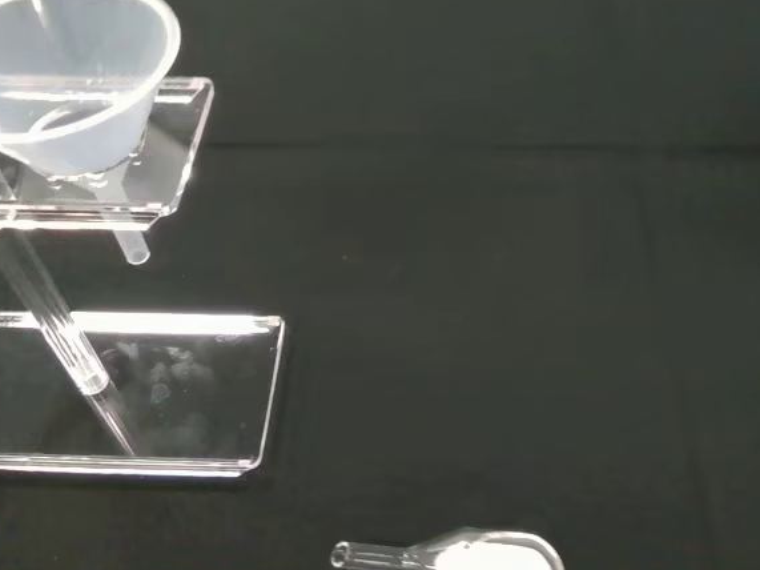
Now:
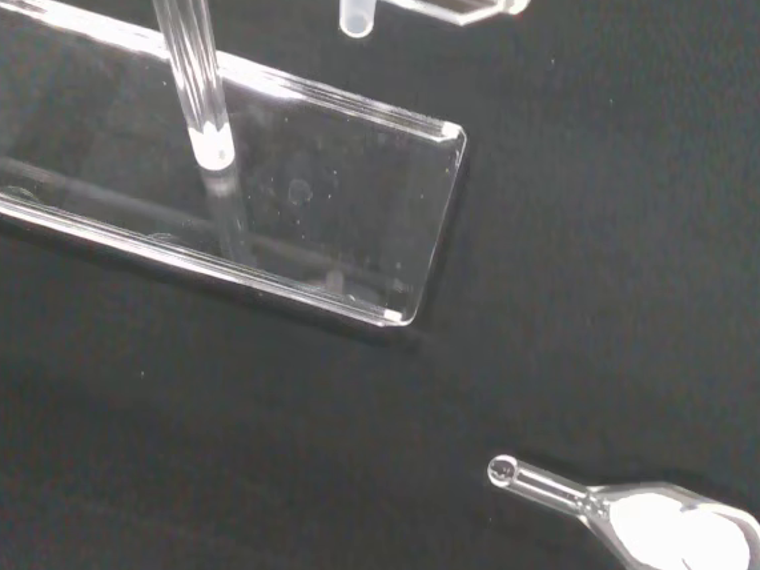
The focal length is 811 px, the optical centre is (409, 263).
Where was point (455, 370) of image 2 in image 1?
[299, 492]
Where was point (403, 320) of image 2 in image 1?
[252, 463]
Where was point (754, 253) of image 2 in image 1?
[514, 347]
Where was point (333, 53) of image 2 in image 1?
[176, 290]
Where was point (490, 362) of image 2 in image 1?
[325, 479]
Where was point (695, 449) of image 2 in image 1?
[495, 501]
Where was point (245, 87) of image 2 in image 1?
[111, 330]
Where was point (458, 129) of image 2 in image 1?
[278, 319]
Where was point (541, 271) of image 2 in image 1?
[355, 401]
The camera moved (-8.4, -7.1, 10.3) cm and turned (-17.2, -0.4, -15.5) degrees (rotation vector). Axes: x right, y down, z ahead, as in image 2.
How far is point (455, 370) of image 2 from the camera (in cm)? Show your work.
Match in image 1: (299, 492)
Lens distortion: small
With the camera's turn undone = (299, 492) rotated by (17.2, 0.4, 15.5) degrees = (285, 210)
Disparity in x = 285 - 455 = -170 px
Pixels from centre = 285 - 409 = -124 px
Depth = (focal length * move right - pixels from centre * move ahead) / disparity = (811 * (-8.4) - (-124) * 10.3) / (-170) = (-6812.4 - (-1277.2)) / (-170) = -5535.2 / (-170) = 32.6 cm
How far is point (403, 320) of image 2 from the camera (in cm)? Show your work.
Match in image 1: (252, 463)
Lens distortion: small
With the camera's turn undone = (252, 463) rotated by (17.2, 0.4, 15.5) degrees = (247, 171)
Disparity in x = 247 - 403 = -156 px
Pixels from centre = 247 - 409 = -162 px
Depth = (focal length * move right - pixels from centre * move ahead) / disparity = (811 * (-8.4) - (-162) * 10.3) / (-156) = (-6812.4 - (-1668.6)) / (-156) = -5143.8 / (-156) = 33.0 cm
